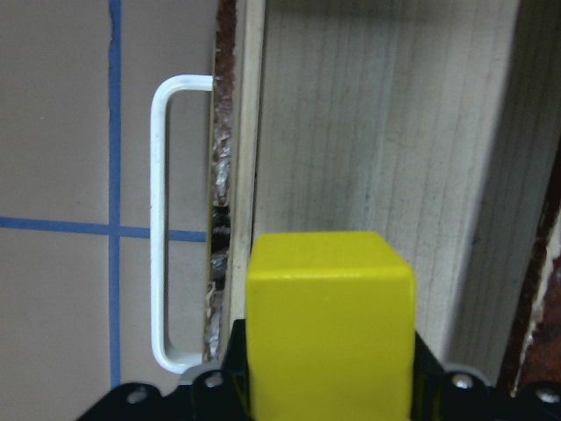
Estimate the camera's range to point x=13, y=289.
37.9 centimetres
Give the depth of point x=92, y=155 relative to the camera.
35.7 centimetres
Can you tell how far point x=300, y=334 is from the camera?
11.9 centimetres
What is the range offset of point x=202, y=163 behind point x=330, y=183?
12.3 centimetres
